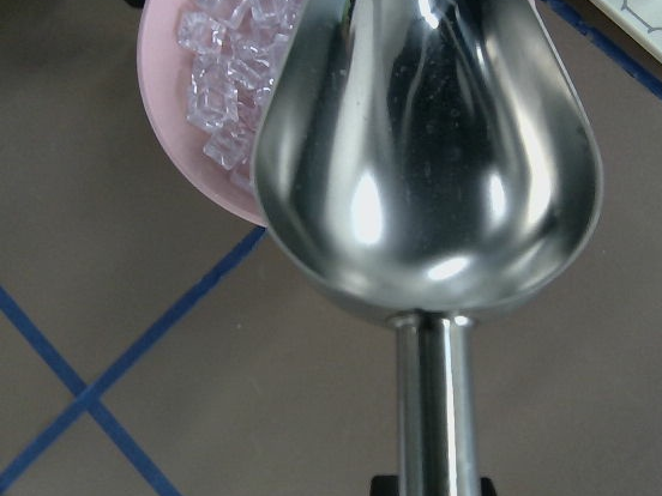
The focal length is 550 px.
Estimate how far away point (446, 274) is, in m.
0.135
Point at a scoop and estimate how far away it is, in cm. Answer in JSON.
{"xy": [427, 169], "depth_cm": 14.1}
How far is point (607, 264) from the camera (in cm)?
34.7
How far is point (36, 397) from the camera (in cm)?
34.9
